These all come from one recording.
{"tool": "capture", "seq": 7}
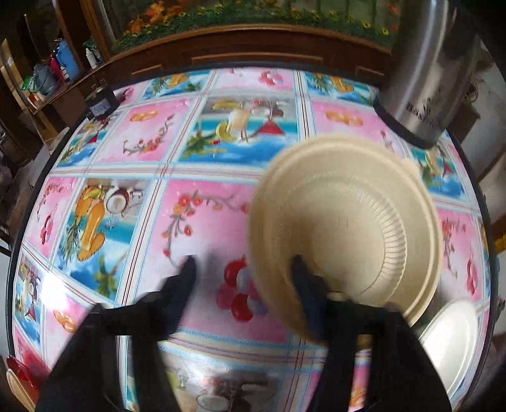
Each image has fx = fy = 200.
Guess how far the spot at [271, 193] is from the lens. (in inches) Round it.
approximately 5 inches
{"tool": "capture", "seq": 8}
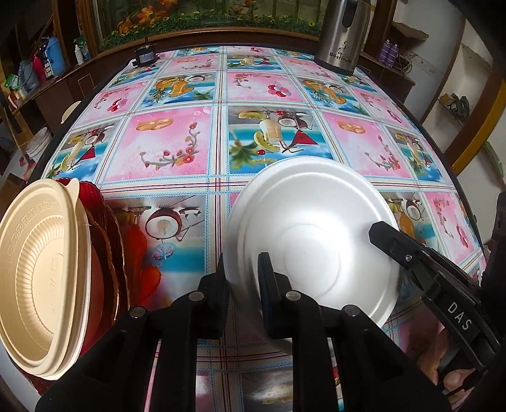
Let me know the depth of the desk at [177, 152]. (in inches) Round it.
approximately 8 inches
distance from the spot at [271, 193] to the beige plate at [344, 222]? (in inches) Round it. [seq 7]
approximately 3 inches
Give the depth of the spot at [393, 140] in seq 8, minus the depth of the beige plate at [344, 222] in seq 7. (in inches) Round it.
4 inches
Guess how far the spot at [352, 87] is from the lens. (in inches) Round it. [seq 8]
approximately 14 inches
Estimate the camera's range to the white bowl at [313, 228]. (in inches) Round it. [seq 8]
approximately 6 inches
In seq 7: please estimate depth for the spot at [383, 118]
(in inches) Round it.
approximately 8 inches
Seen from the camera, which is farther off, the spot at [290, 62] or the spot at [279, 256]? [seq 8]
the spot at [290, 62]
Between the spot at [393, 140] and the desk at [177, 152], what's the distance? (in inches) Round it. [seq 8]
approximately 13 inches
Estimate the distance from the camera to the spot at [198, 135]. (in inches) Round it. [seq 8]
approximately 8 inches
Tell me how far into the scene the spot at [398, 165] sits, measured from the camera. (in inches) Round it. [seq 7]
approximately 5 inches
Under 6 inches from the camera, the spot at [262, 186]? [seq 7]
yep
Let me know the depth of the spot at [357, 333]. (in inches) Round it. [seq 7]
approximately 2 inches
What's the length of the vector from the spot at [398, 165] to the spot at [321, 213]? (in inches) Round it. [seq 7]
approximately 3 inches
